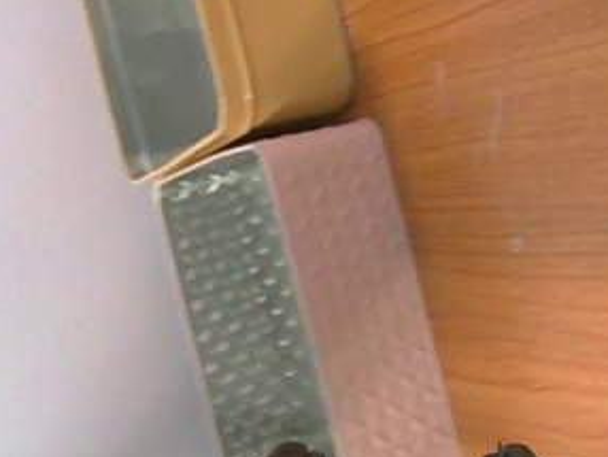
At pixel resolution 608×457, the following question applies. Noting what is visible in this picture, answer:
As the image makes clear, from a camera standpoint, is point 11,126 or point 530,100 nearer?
point 530,100

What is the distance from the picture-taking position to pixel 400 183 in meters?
0.327

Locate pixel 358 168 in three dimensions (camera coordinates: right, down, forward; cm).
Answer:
(2.2, -2.3, 32.4)

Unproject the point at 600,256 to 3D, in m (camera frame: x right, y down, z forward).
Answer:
(0.086, 0.008, 0.234)

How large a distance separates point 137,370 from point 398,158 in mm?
391

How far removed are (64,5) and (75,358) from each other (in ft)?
0.845

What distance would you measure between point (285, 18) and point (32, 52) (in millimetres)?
346

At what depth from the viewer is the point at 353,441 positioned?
0.315 meters

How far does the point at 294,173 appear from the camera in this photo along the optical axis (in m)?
0.313

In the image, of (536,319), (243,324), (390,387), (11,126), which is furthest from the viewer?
(11,126)

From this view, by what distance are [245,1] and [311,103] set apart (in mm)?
47

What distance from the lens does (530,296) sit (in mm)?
269

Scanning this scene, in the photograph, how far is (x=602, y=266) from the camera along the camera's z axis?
9.25 inches

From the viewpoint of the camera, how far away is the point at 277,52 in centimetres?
32.2

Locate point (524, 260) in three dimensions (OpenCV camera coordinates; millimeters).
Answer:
(72, 10, 268)

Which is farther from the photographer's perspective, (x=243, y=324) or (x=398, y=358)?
(x=243, y=324)

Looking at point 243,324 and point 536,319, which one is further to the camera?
point 243,324

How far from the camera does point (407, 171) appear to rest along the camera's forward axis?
319 mm

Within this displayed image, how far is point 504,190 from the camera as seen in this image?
0.267 meters

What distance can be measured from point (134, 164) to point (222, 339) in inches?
4.28

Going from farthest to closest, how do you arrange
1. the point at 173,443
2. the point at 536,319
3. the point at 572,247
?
the point at 173,443 → the point at 536,319 → the point at 572,247

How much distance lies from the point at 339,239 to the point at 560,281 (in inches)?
3.67

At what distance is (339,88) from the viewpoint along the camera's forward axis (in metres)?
0.336
